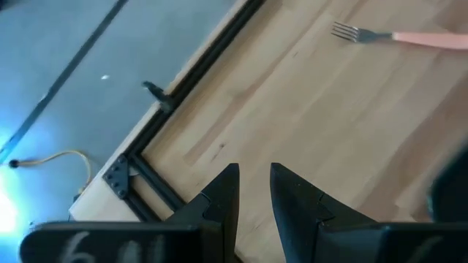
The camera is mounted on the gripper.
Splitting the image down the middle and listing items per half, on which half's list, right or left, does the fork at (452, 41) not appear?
left
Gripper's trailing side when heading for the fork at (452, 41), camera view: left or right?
left
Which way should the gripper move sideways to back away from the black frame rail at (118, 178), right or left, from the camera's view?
right
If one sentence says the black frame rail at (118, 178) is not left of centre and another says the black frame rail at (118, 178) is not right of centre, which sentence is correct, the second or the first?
the second
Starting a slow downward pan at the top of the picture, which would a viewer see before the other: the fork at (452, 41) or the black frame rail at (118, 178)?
the fork
